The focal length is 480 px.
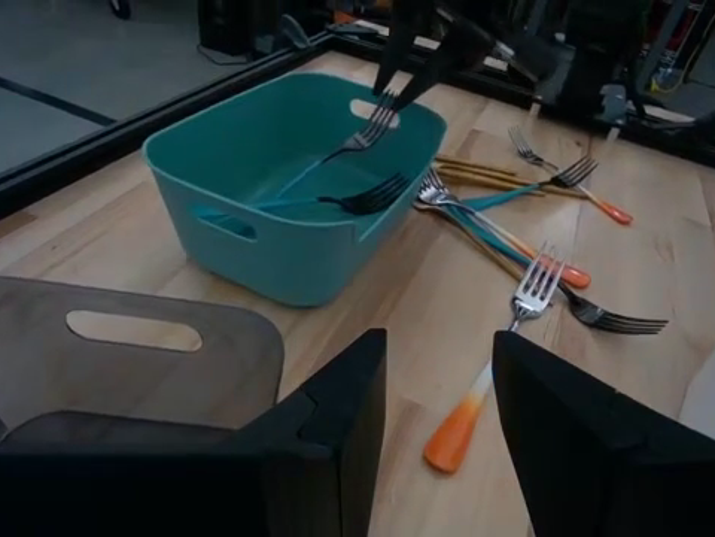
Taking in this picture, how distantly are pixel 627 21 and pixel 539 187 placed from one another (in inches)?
9.70

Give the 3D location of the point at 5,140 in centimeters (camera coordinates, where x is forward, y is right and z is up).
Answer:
(201.2, -136.7, 49.7)

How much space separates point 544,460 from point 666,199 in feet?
1.77

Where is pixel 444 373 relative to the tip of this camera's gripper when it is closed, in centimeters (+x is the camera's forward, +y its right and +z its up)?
(18.9, 3.4, -4.6)

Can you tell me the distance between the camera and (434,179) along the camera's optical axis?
458 millimetres

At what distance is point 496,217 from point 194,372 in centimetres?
30.4

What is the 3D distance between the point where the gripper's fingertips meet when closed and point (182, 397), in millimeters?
178

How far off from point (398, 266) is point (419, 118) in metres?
0.13

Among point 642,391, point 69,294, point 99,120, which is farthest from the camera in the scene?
point 99,120

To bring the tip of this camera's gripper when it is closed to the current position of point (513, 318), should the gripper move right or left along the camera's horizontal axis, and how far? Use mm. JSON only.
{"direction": "right", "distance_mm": 92}

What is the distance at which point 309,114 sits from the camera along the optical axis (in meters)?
0.44

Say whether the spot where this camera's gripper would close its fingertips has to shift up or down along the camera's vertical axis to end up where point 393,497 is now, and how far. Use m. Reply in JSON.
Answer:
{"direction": "down", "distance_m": 0.094}

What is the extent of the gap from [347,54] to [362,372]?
711mm

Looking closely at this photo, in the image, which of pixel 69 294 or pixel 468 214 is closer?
pixel 69 294

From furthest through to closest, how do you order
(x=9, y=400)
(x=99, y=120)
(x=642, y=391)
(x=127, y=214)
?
(x=99, y=120), (x=127, y=214), (x=642, y=391), (x=9, y=400)

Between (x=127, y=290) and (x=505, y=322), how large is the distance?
0.831ft

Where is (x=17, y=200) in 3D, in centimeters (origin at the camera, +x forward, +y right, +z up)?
(36.5, -24.1, 4.8)

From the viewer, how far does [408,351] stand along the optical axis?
0.31 m

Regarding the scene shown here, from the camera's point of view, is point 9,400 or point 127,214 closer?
point 9,400

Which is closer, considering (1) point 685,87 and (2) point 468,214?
(2) point 468,214

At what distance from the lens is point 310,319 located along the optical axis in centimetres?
31.9

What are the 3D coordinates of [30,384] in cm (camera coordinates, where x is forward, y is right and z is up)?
(23.7, -15.1, -5.4)

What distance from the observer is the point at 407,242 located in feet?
1.28

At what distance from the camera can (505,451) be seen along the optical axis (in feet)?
0.85

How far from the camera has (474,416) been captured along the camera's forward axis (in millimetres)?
273

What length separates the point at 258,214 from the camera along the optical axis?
0.866 ft

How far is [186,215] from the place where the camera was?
30.1 cm
